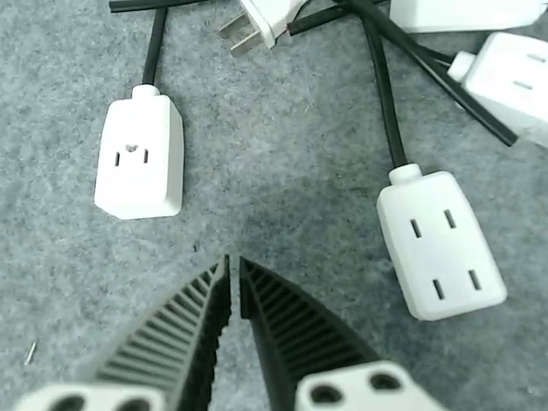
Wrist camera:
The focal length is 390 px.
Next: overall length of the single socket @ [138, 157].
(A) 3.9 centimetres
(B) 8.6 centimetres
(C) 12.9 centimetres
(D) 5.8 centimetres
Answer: D
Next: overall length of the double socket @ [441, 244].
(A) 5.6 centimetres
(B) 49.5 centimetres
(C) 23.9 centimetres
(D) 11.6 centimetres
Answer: A
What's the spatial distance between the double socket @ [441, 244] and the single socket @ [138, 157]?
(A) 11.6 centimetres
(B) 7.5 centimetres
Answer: A
